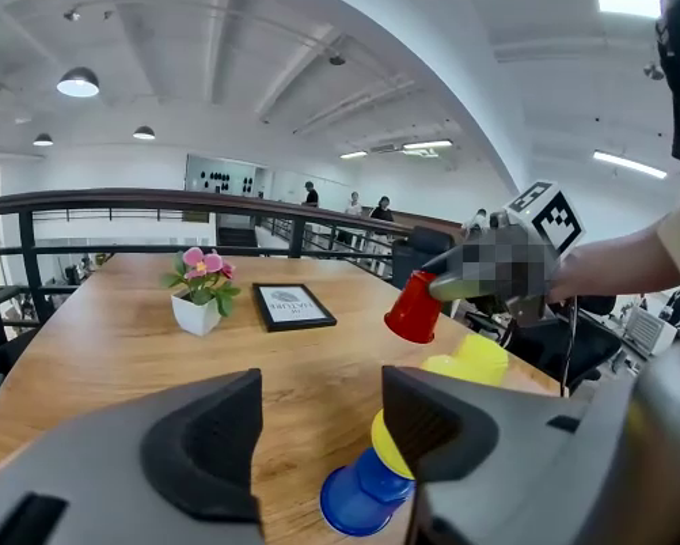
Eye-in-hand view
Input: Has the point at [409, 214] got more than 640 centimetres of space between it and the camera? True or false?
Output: false
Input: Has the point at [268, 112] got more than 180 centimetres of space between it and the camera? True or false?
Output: true
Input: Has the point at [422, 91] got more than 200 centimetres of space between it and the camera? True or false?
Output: true
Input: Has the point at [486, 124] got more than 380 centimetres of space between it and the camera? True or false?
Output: false
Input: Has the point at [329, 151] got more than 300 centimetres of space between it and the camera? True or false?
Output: true
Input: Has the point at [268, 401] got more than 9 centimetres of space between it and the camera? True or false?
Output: true
